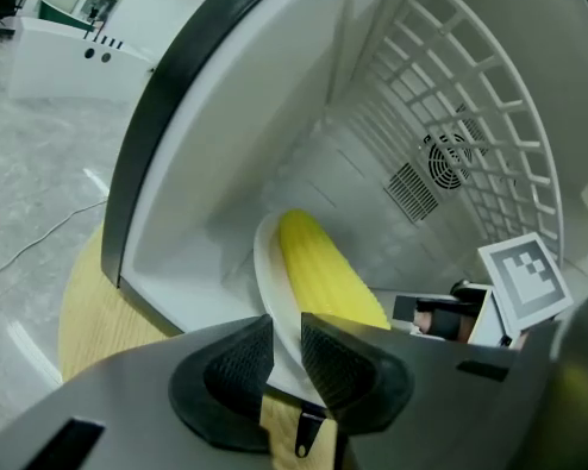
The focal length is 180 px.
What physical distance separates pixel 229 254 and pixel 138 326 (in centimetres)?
10.0

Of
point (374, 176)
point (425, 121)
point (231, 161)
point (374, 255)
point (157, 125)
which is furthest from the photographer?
point (374, 255)

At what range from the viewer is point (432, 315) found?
4.41 inches

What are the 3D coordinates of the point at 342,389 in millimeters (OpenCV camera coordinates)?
(25, 78, 74)

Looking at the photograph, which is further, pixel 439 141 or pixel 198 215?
pixel 439 141

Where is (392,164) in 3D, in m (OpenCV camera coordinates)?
(0.140, -0.099, 0.229)

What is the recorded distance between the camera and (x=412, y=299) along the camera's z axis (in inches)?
4.72

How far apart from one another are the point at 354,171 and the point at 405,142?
0.282ft

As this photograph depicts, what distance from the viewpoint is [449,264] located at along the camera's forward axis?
27.3cm

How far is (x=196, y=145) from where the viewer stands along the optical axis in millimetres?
61

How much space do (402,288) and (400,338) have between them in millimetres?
287

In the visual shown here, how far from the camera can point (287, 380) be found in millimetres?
118

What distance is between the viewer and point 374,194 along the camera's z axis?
250 mm

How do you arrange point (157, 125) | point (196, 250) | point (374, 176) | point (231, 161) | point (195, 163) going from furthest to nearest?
point (374, 176)
point (196, 250)
point (231, 161)
point (195, 163)
point (157, 125)

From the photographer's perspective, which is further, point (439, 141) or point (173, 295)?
point (439, 141)

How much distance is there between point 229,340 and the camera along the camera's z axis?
0.072 metres

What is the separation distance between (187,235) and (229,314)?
0.217ft

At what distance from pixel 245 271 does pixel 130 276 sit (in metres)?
0.094

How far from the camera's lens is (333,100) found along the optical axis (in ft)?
0.651

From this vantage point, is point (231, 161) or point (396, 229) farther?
point (396, 229)

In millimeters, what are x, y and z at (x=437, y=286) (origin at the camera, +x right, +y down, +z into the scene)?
(268, 97, 284)

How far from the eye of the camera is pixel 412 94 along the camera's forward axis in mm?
151

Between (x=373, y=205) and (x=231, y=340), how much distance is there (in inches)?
9.94
